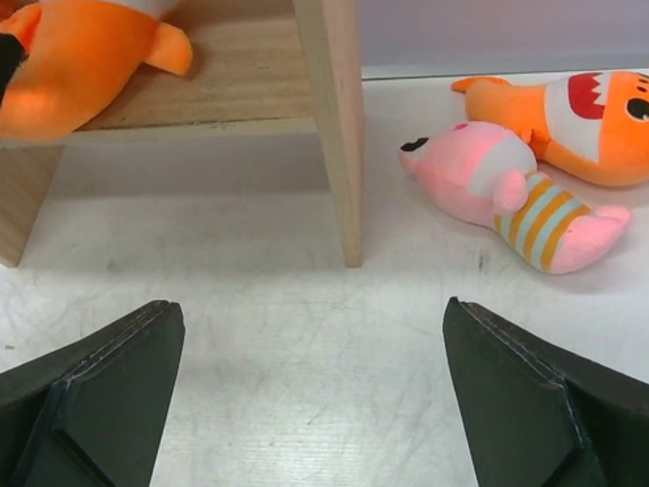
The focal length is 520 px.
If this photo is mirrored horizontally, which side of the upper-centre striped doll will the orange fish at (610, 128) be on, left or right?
left
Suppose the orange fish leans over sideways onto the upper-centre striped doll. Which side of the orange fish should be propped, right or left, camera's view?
left
